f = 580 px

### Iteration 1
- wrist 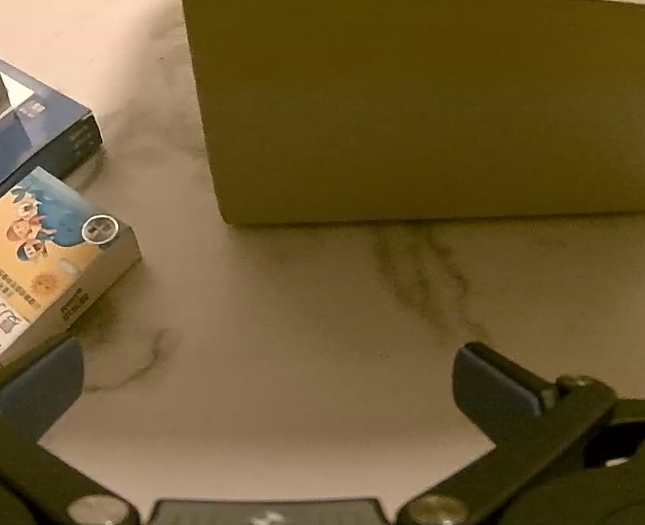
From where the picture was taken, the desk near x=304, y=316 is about 0.229 meters away.
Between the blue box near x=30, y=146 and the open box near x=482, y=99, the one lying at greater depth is the blue box.
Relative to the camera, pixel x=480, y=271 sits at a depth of 0.242 meters.

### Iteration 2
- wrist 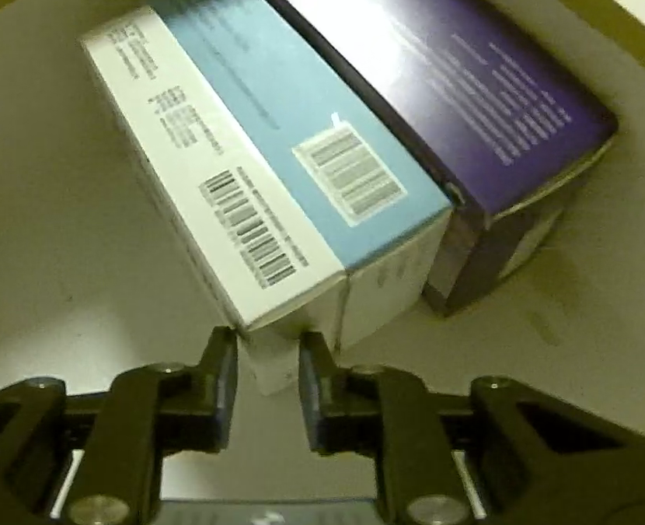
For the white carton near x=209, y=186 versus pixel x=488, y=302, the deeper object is pixel x=488, y=302.

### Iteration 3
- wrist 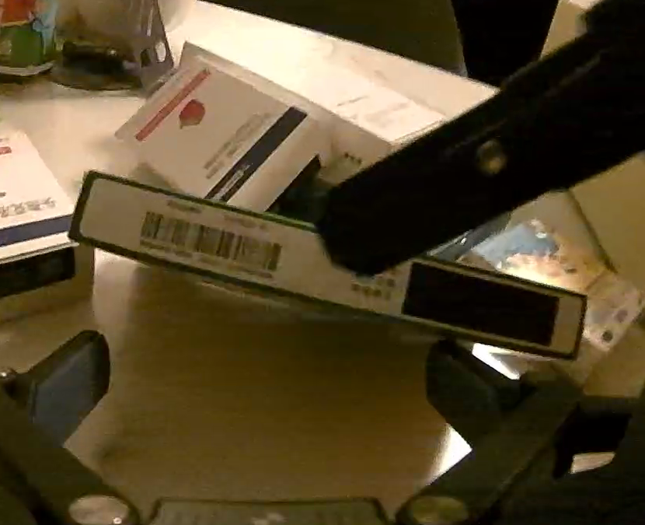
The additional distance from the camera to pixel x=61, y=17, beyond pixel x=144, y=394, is 0.204 meters.
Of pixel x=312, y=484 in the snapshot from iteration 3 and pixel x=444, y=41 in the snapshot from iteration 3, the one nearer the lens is pixel x=312, y=484 in the snapshot from iteration 3.
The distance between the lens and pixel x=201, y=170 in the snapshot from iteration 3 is 0.237 meters.
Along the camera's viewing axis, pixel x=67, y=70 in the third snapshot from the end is 0.325 meters out.
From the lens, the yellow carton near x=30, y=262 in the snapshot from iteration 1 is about 0.212 meters away.
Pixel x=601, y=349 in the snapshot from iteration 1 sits 0.220 meters from the camera.
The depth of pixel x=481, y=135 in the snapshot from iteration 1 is 0.210 meters.
